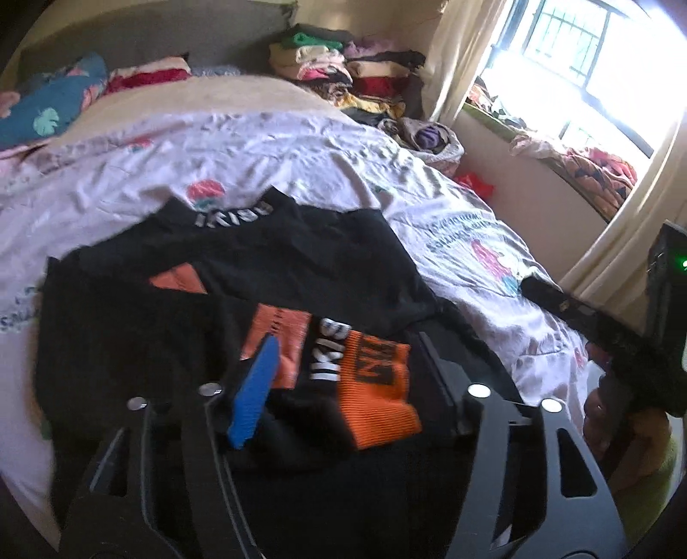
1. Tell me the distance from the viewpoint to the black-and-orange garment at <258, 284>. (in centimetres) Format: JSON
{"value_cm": 22.6}
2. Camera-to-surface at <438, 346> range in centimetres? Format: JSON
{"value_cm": 23.1}
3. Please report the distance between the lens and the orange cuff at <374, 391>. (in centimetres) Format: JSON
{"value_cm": 17.7}
